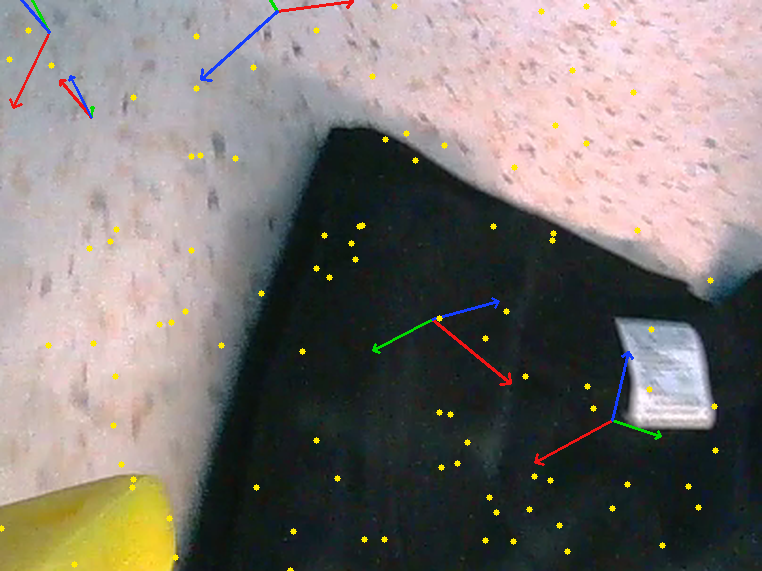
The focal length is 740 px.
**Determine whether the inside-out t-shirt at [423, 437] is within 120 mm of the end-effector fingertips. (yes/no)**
yes

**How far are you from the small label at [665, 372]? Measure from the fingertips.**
~116 mm

